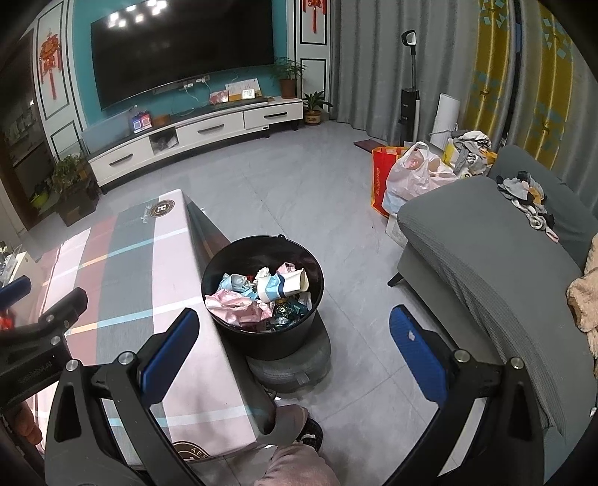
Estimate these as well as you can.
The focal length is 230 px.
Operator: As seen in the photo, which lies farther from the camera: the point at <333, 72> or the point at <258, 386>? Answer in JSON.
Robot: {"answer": "point at <333, 72>"}
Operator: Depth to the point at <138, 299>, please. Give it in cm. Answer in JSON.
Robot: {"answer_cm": 37.1}
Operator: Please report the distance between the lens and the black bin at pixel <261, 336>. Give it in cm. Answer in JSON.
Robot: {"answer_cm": 32.9}
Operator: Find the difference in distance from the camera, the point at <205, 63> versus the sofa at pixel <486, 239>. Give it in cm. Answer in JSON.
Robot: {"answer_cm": 93.5}
